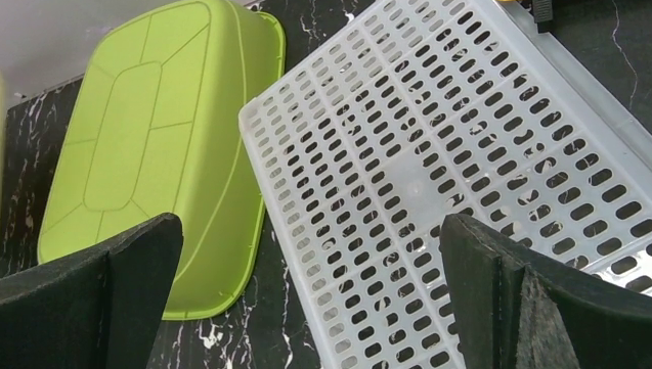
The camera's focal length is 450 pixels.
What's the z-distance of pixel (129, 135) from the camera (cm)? About 45.6cm from the camera.
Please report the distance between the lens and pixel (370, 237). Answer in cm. About 25.9cm from the camera.
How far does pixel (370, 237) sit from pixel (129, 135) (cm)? Estimated: 31.1cm.
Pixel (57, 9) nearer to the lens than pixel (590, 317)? no
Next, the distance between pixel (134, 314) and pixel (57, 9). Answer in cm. Close to 65.1cm.
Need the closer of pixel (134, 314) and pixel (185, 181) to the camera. It looks like pixel (134, 314) is nearer.
